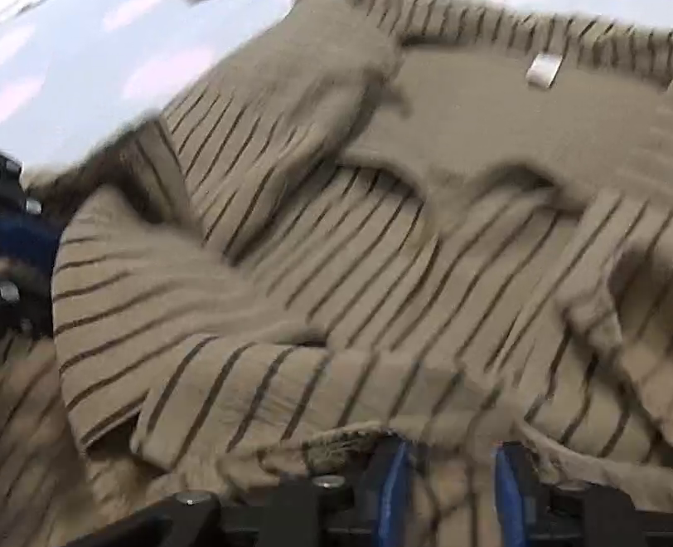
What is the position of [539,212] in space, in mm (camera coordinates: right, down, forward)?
(88, -27, 262)

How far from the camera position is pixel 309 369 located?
0.535 ft

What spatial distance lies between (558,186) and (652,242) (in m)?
0.068

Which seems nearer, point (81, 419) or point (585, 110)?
point (81, 419)

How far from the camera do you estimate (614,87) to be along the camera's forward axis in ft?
1.083

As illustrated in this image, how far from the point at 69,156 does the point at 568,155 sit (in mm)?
332

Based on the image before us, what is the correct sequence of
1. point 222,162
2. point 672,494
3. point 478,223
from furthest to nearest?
1. point 222,162
2. point 478,223
3. point 672,494

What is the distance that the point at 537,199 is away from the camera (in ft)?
0.871

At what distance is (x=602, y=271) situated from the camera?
0.669 feet

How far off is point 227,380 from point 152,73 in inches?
14.49

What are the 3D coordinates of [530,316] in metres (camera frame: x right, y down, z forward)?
(0.068, 0.015, 0.211)

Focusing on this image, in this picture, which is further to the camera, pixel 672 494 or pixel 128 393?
pixel 128 393

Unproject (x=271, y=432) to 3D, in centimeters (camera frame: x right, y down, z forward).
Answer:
(-1.8, 4.3, 16.5)

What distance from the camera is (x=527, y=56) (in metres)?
0.364

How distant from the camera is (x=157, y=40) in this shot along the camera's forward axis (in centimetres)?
50.4

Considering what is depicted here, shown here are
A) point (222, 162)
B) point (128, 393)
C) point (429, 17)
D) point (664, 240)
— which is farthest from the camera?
point (429, 17)

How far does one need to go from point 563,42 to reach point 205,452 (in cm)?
32.4

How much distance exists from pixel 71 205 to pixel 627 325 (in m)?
0.210

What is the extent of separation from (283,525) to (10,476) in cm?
19.5

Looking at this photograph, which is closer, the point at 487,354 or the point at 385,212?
the point at 487,354

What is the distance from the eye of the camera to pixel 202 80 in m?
0.361

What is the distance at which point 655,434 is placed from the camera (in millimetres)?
171

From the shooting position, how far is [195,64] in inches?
17.76
